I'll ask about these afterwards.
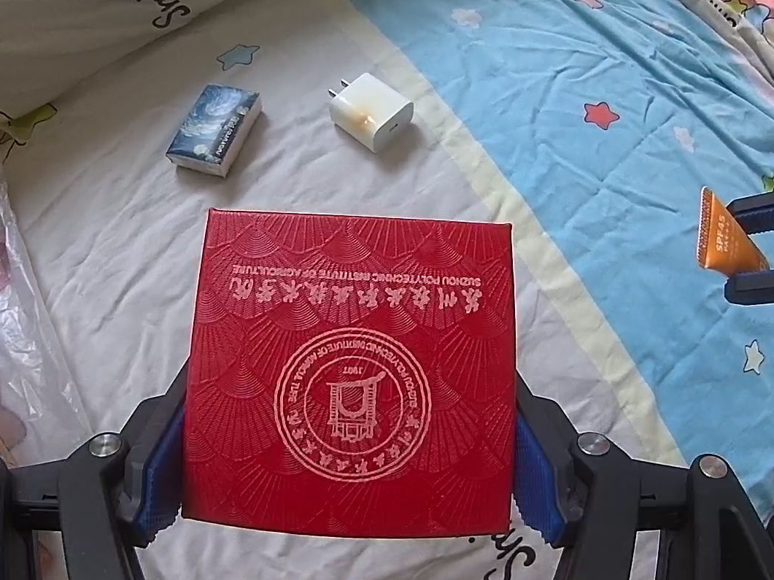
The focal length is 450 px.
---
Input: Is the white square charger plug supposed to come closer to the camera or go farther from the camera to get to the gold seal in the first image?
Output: Closer.
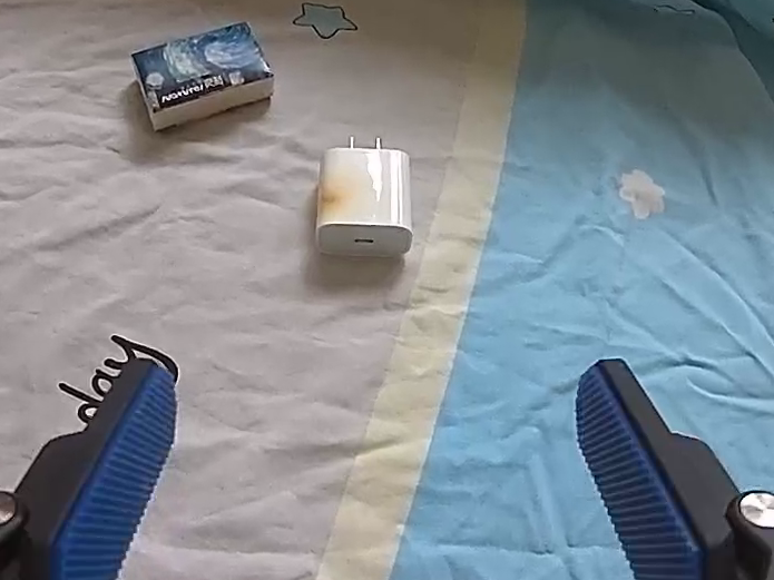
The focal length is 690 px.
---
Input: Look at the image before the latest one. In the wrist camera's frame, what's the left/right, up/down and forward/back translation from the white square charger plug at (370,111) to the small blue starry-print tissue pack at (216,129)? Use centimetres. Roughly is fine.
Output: Left 10 cm; down 1 cm; back 0 cm.
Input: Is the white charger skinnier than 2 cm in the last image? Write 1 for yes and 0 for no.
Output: 0
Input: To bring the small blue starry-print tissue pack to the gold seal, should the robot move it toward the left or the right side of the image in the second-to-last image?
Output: Right.
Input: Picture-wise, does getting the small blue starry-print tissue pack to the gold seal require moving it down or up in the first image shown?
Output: Down.
